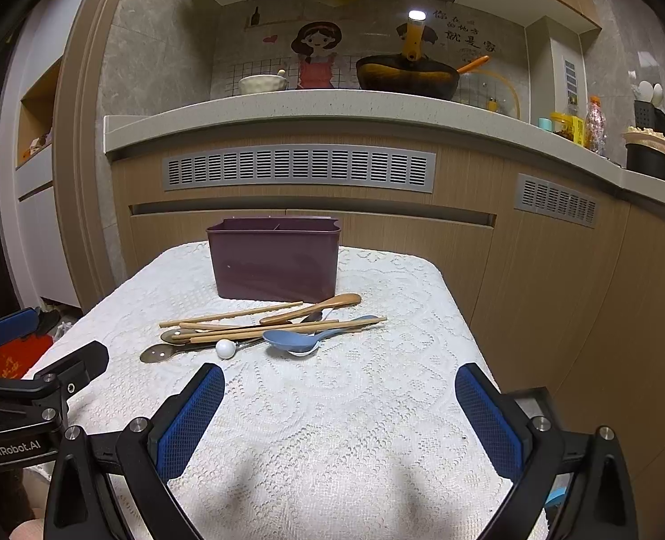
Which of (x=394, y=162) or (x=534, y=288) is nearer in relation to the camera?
(x=394, y=162)

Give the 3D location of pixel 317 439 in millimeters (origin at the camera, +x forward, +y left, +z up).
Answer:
(191, 13, -135)

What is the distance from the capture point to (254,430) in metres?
0.20

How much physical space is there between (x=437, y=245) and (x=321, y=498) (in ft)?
1.65

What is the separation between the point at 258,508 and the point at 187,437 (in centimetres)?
12.4

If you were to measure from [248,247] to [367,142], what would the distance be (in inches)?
11.86

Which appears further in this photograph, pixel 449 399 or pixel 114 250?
pixel 114 250

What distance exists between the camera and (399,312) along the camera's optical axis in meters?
0.37

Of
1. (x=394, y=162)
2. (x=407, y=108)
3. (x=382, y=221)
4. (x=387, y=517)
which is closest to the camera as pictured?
(x=387, y=517)

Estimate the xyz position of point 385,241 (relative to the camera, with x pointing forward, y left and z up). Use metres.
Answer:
(0.550, -0.107, 0.059)

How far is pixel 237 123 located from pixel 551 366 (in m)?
1.09

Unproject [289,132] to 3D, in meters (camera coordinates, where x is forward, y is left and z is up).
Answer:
(0.483, 0.084, 0.267)

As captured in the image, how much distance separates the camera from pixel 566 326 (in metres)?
0.57

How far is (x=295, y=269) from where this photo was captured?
36.7 cm

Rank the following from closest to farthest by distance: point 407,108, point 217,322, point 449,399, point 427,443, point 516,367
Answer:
point 427,443, point 449,399, point 217,322, point 407,108, point 516,367

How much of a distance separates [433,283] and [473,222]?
186mm

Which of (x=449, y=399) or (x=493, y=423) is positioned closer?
(x=493, y=423)

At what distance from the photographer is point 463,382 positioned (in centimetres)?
9.6

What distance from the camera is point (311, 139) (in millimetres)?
485

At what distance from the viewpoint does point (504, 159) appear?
17.84 inches

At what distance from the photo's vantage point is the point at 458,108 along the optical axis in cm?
40.6

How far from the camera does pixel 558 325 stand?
0.58m

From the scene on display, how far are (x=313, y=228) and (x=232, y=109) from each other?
11.90 inches
